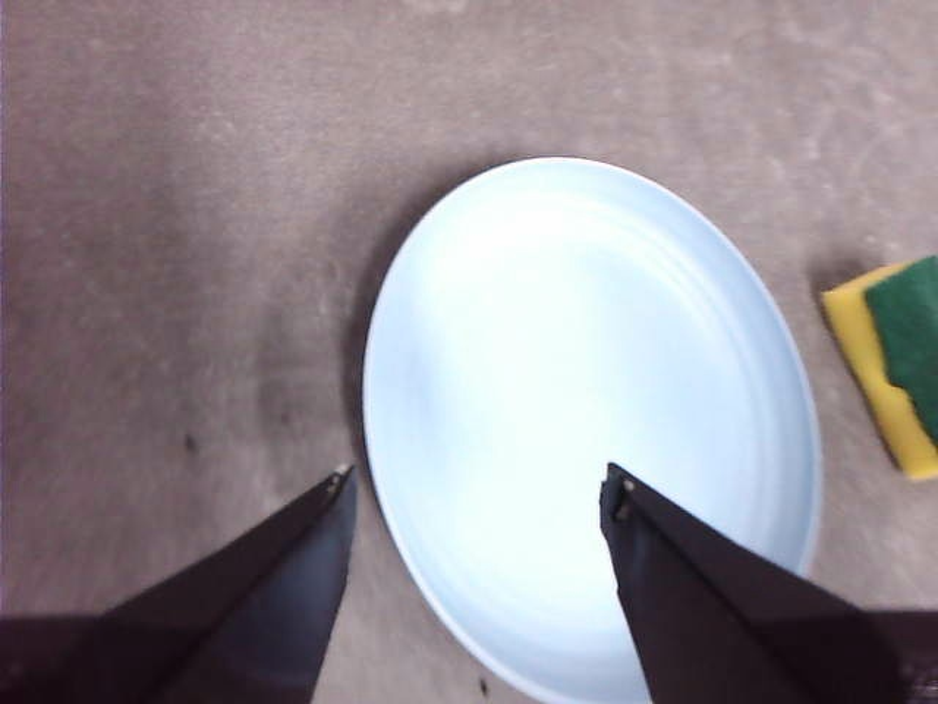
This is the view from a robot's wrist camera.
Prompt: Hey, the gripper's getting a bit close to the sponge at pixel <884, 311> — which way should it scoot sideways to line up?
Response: right

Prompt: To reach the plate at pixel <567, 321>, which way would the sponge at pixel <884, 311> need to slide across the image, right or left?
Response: left

